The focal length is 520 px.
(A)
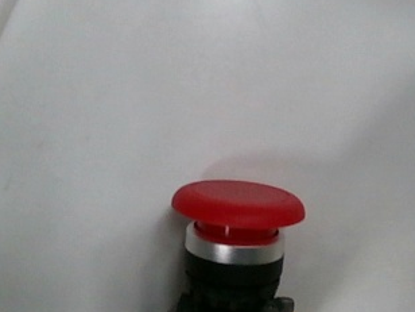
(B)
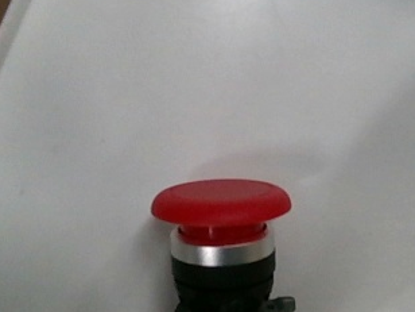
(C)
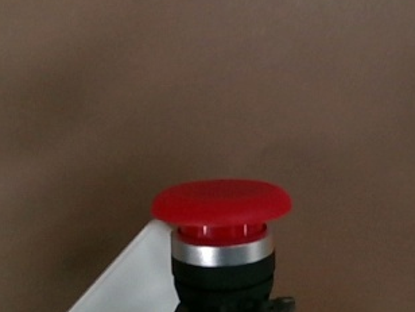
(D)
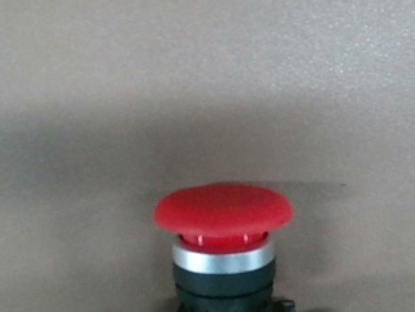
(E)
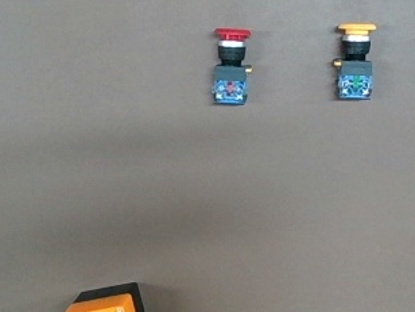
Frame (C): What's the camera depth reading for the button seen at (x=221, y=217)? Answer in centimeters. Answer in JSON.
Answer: {"answer_cm": 13.7}
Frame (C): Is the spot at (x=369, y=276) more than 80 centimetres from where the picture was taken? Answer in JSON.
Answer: {"answer": false}
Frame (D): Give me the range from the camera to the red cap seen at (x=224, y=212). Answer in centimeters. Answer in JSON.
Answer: {"answer_cm": 13.9}
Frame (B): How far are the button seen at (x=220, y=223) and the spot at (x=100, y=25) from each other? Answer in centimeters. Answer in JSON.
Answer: {"answer_cm": 7.6}
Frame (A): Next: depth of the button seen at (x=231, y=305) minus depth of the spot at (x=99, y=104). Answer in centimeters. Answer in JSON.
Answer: {"answer_cm": -2.4}
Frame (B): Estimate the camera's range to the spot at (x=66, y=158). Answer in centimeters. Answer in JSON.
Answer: {"answer_cm": 17.2}
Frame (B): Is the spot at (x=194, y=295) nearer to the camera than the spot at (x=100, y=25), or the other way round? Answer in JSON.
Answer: {"answer": "spot at (x=194, y=295)"}
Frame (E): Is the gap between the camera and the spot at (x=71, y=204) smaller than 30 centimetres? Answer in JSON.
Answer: {"answer": false}
